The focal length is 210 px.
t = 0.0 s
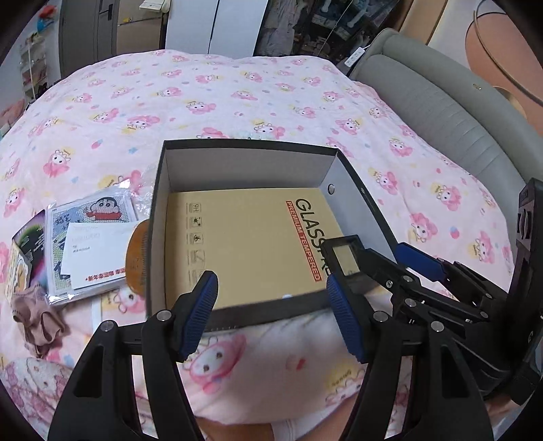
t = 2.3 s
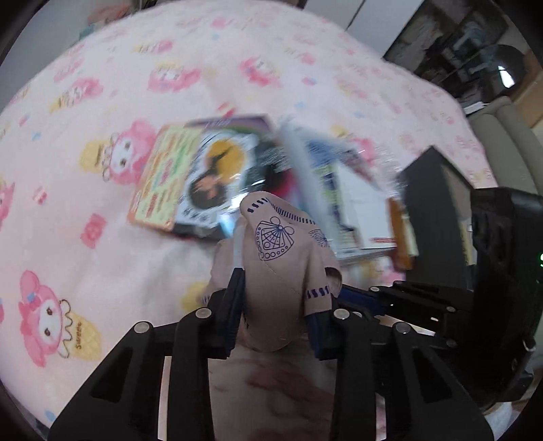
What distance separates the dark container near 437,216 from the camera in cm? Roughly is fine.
23

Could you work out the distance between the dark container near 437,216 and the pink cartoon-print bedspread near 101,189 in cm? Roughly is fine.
42

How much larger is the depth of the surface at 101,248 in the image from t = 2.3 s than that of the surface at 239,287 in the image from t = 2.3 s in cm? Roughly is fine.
5

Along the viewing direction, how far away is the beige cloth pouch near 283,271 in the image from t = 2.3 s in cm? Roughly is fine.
10

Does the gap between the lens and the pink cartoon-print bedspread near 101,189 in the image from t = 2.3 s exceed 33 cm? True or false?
false

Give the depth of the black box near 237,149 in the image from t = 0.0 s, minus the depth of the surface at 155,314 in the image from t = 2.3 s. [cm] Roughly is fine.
15

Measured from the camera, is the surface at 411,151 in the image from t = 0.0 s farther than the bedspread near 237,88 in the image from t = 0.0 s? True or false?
false

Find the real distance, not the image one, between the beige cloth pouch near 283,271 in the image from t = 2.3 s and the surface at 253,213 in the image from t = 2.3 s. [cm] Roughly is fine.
4

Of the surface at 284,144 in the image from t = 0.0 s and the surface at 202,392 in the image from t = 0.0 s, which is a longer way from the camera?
surface at 284,144 in the image from t = 0.0 s

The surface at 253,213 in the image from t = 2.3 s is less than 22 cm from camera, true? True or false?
true

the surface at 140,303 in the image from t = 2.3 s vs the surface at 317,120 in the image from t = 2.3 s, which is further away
surface at 317,120 in the image from t = 2.3 s

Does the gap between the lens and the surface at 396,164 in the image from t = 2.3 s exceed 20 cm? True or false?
true

